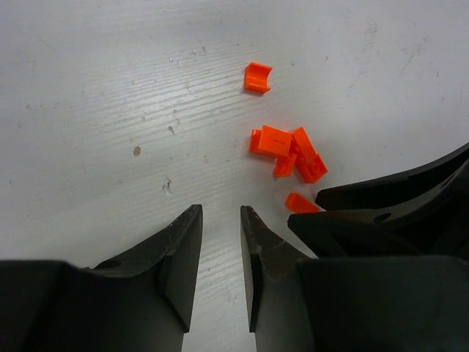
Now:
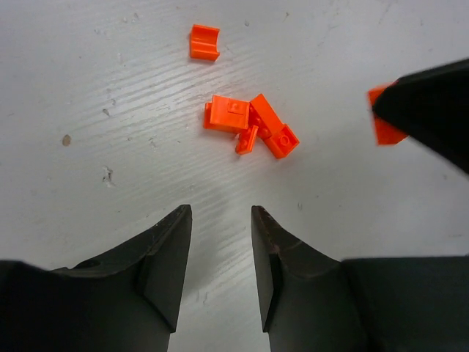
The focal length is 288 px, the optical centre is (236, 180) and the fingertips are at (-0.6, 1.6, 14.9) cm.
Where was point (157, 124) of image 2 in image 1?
[212, 143]
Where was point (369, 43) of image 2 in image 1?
[392, 88]
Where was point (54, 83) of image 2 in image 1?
[132, 101]
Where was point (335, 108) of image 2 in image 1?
[359, 142]
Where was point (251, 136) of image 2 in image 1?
[290, 162]
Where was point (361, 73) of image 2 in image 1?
[383, 114]
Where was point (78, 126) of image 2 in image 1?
[147, 140]
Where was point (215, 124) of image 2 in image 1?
[262, 150]
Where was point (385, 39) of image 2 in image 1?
[405, 86]
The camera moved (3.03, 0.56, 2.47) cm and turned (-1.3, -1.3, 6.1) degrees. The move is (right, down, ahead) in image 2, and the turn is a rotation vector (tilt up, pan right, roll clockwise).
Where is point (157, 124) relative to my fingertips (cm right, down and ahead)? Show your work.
In image 1: (212, 143)
Lens distortion: small
Corrected for the turn = (212, 143) rotated by (1.3, 1.3, -6.1) degrees = (214, 139)
Parallax in x = 214 − 157 = 57 px
Pixels from centre = 214 − 236 = -22 px
Depth = (focal length × move right − pixels from centre × move ahead) / parallax = (288 × 3.03 − (-22) × 2.47) / 57 = (872.64 − (-54.34)) / 57 = 926.98 / 57 = 16.3 cm
Right of the camera = (x − centre x) × depth / focal length = (157 − 236) × 16.3 / 288 = -4.5 cm
Down from the camera = (y − centre y) × depth / focal length = (124 − 180) × 16.3 / 288 = -3.2 cm
Offset = (right, down, depth) − fingertips = (-4.5, -3.2, 16.3) − (-0.6, 1.6, 14.9) = (-3.9, -4.8, 1.4) cm
Between the fingers? no
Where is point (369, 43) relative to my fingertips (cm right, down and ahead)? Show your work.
In image 1: (392, 88)
Lens distortion: small
Corrected for the turn = (392, 88) rotated by (1.3, 1.3, -6.1) degrees = (391, 63)
Parallax in x = 391 − 369 = 22 px
Pixels from centre = 391 − 236 = 155 px
Depth = (focal length × move right − pixels from centre × move ahead) / parallax = (288 × 3.03 − 155 × 2.47) / 22 = (872.64 − 382.85) / 22 = 489.79 / 22 = 22.3 cm
Right of the camera ≈ 10.5 cm
Down from the camera ≈ -10.7 cm
Offset = (right, down, depth) − fingertips = (10.5, -10.7, 22.3) − (-0.6, 1.6, 14.9) = (11.1, -12.3, 7.4) cm
Between the fingers? no
